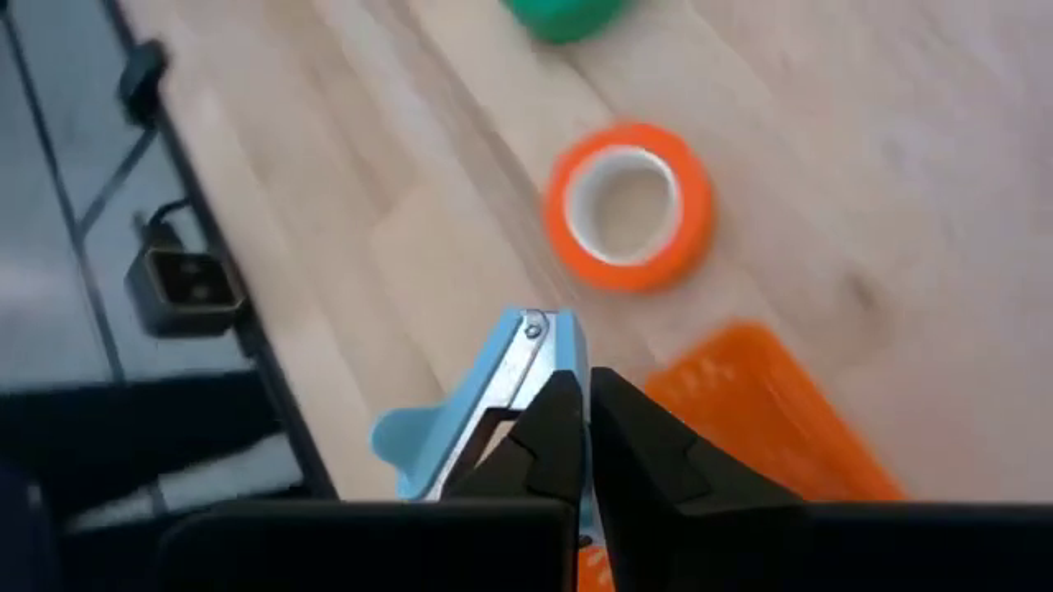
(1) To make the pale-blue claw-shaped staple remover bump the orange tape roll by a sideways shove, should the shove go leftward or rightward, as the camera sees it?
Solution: rightward
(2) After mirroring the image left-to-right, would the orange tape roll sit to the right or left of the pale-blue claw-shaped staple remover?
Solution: left
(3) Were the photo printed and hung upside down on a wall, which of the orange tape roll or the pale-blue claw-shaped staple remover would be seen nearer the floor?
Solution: the orange tape roll
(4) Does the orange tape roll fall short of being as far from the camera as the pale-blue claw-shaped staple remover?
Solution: no
